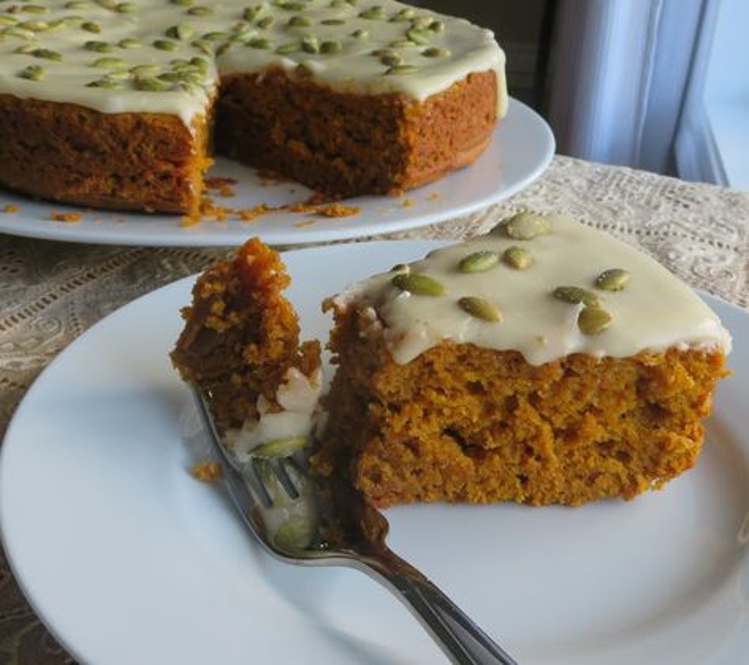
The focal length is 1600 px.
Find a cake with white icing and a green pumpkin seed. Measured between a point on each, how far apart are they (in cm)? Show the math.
Cake with white icing: pixel (520, 371), depth ~ 35.5 cm
Green pumpkin seed: pixel (281, 447), depth ~ 36.8 cm
Difference across the image ~ 5.7 cm
Depth difference = 36.8 - 35.5 = 1.3 cm
Straight-line distance = sqrt(difference across the image**2 + depth difference**2) = sqrt(5.7**2 + 1.3**2) = 5.8 cm
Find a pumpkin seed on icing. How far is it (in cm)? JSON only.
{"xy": [418, 284], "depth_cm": 36.0}
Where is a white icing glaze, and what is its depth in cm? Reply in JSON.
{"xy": [534, 301], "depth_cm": 35.7}
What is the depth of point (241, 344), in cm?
37.1
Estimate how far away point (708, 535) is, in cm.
35.4
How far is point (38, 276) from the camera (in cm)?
47.2
